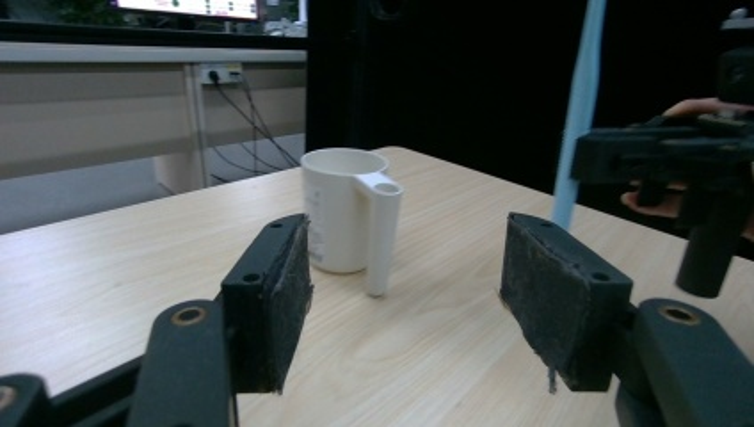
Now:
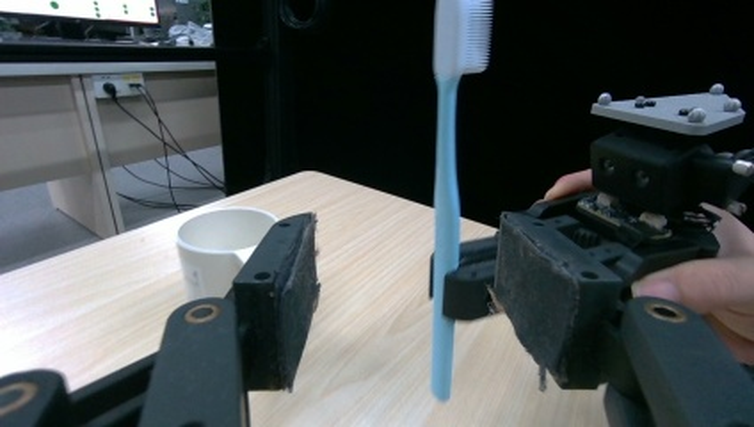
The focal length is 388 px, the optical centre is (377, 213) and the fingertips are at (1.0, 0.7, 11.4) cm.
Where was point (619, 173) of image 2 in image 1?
[747, 79]
